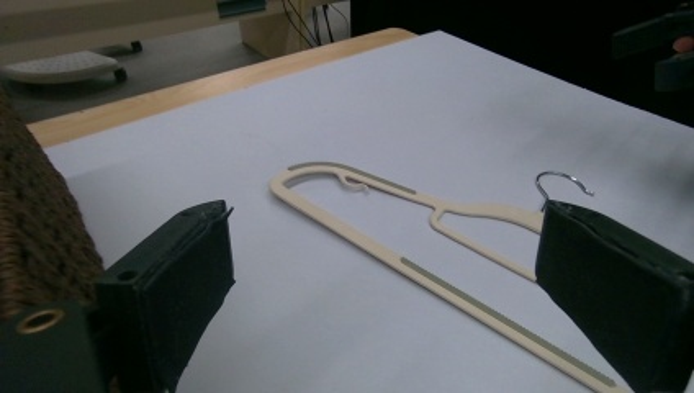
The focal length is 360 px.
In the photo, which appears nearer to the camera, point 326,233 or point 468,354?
point 468,354

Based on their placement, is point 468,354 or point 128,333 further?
point 468,354

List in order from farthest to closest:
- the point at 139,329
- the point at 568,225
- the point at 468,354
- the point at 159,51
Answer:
the point at 159,51, the point at 468,354, the point at 568,225, the point at 139,329

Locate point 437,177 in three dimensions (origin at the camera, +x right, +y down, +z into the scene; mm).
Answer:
(89, -19, 348)

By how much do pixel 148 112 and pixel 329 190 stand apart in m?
0.27

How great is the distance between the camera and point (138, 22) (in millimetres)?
1229

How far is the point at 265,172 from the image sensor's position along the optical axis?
13.33 inches

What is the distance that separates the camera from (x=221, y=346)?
21.8 centimetres

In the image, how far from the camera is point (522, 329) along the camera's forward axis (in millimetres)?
235

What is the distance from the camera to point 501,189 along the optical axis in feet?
1.12

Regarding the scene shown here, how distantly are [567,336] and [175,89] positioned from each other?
513 mm

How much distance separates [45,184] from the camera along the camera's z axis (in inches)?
8.31

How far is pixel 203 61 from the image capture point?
1.85 metres

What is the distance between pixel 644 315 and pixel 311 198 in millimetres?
267

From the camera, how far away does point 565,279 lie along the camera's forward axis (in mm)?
85

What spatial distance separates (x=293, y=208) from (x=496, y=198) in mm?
187

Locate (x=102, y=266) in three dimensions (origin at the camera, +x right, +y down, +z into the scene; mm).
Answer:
(-171, 48, 246)
